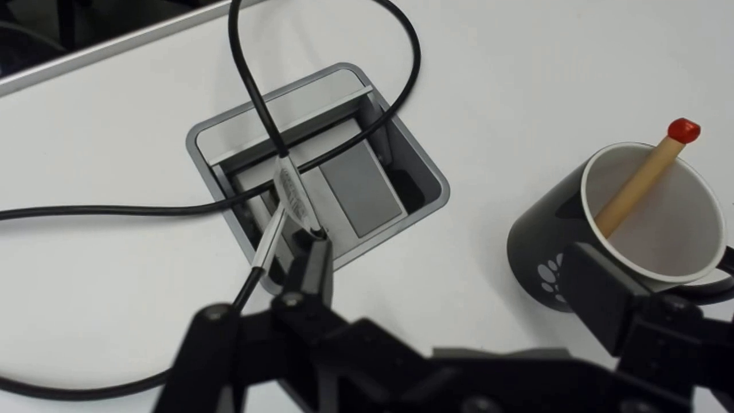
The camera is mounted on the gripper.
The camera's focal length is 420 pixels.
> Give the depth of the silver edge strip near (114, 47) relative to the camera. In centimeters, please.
Roughly 36.7 centimeters from the viewpoint.
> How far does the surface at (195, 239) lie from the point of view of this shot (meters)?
Approximately 0.308 meters.
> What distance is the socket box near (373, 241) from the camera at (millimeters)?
It's roughly 319 millimeters from the lens.
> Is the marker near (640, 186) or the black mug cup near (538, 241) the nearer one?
It's the marker.
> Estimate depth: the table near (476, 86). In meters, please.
Around 0.392 meters.
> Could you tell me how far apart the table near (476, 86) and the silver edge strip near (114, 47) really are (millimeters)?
Somewhere around 324 millimeters.
